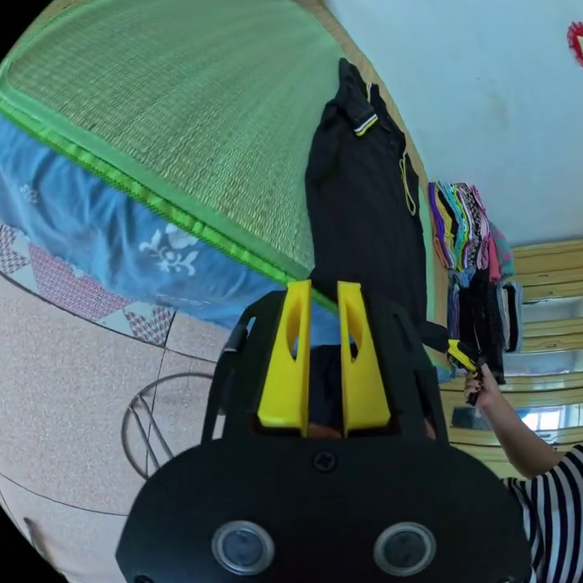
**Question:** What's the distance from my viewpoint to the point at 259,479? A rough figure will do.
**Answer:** 4 cm

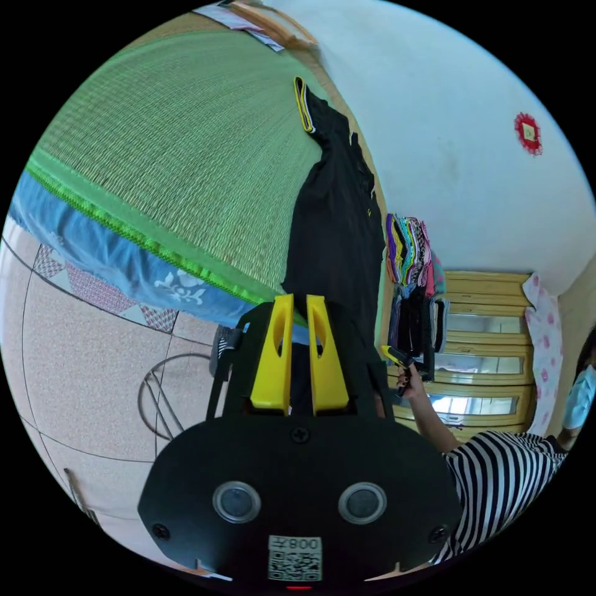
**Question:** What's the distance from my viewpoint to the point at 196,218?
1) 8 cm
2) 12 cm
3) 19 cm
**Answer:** 2

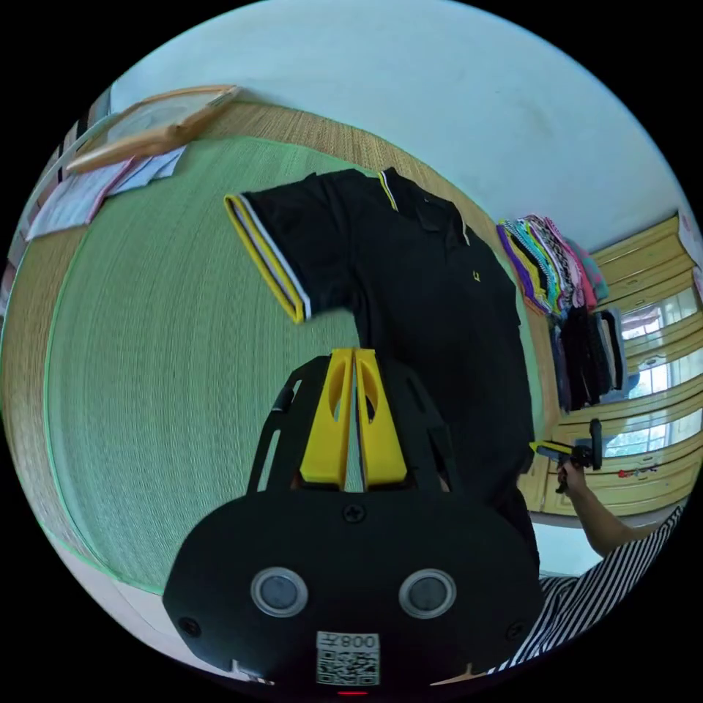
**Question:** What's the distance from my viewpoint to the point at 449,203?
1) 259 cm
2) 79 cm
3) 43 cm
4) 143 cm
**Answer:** 3

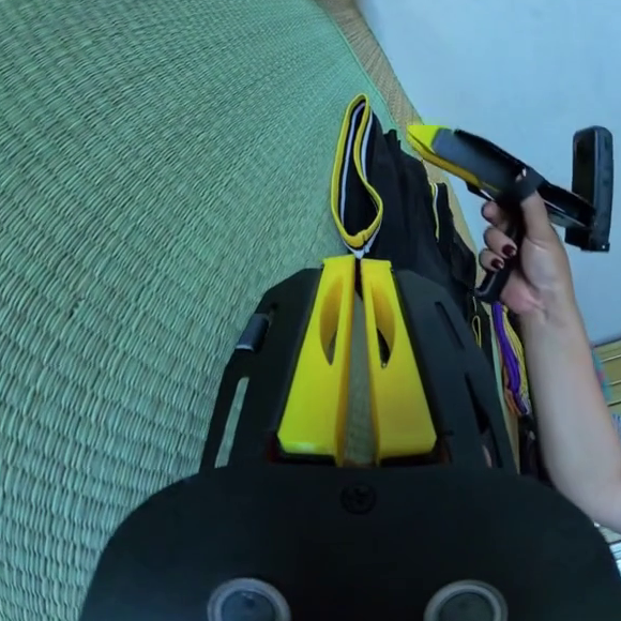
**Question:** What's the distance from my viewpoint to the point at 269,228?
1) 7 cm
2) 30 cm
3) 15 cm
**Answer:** 3

